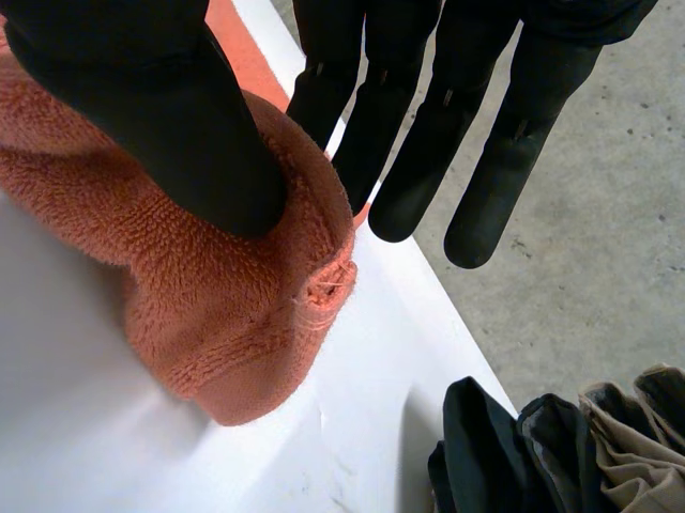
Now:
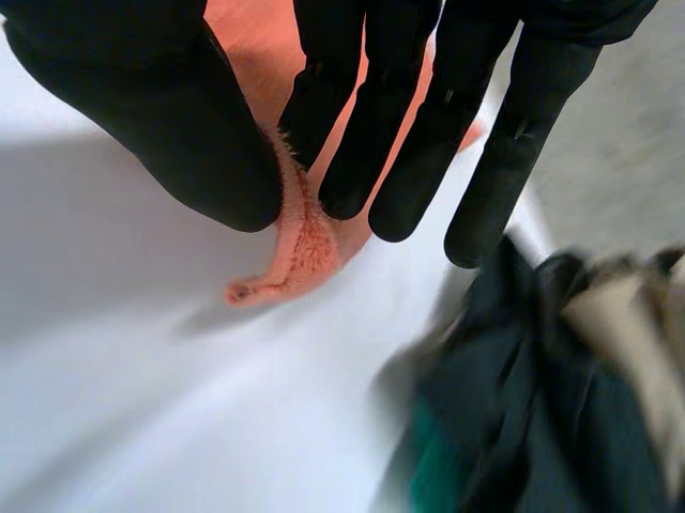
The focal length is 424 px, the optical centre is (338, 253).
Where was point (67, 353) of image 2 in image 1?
out of view
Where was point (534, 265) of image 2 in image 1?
[512, 414]
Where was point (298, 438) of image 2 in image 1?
out of view
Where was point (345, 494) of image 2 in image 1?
out of view
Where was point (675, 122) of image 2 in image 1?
[573, 207]
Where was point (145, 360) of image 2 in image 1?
out of view
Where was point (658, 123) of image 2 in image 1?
[558, 209]
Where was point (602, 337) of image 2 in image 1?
out of view
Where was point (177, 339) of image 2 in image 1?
out of view
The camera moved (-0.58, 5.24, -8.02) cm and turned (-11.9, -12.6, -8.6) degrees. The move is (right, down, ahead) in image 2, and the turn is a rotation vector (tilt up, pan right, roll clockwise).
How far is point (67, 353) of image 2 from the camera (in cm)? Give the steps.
Match in image 1: out of view, so can't triangulate
Depth by eye ≈ 14.2 cm
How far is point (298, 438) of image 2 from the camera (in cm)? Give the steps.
Match in image 1: out of view, so can't triangulate
Depth by eye ≈ 19.2 cm
